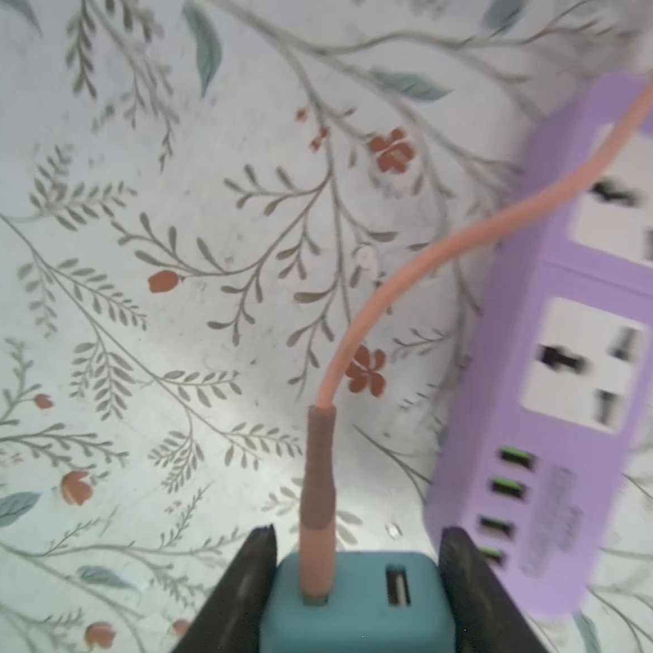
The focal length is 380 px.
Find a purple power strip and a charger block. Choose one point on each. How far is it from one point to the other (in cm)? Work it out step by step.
Purple power strip: pixel (590, 275), depth ~ 10.9 cm
Charger block: pixel (380, 629), depth ~ 6.9 cm
Gap across the image ~ 9.1 cm
Depth gap = 10.9 - 6.9 = 4.0 cm
Distance = sqrt(gap across the image**2 + depth gap**2) = sqrt(9.1**2 + 4.0**2) = 9.9 cm
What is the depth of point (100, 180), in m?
0.131
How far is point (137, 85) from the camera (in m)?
0.129
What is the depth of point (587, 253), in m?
0.108
